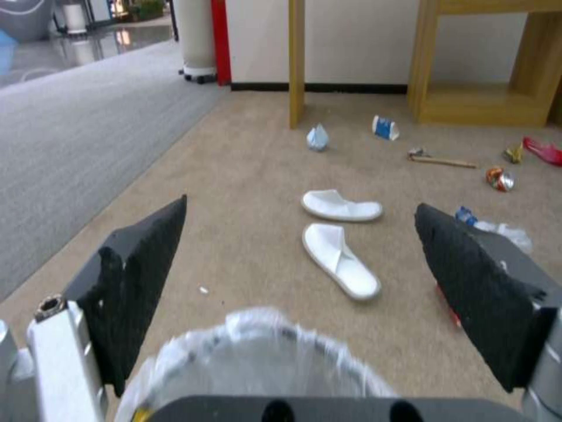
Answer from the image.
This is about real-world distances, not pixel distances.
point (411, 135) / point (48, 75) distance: 3.36 metres.
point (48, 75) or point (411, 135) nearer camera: Point (411, 135).
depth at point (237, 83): 2.04 metres.
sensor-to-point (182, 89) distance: 2.19 metres.
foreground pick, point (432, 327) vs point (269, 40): Point (432, 327).
